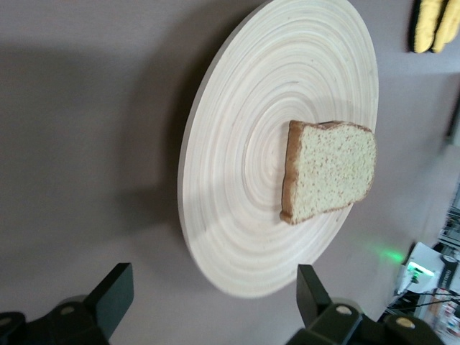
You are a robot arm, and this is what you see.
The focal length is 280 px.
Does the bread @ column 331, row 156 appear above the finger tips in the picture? yes
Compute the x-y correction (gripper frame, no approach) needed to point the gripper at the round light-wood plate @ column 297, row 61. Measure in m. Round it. right: 0.07 metres, then up: 0.16 metres
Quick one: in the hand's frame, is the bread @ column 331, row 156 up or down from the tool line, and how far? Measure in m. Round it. up: 0.07 metres
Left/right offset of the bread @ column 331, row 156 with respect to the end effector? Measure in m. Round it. right: 0.13 metres
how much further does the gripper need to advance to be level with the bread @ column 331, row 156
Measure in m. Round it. about 0.17 metres
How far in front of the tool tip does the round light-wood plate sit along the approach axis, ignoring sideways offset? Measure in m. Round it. about 0.12 metres
